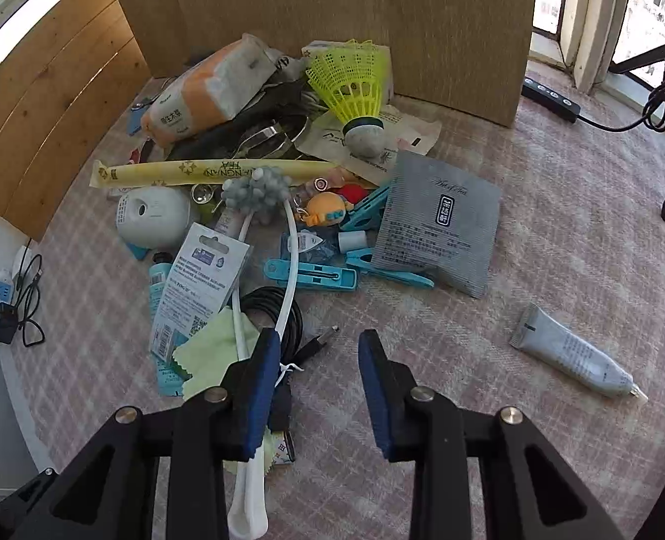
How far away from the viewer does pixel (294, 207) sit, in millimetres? 189
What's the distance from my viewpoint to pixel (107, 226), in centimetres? 27.8
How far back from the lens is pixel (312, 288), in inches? 7.4
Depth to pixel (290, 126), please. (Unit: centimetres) 20.3
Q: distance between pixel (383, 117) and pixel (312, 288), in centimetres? 13.2
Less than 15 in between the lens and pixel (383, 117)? Yes
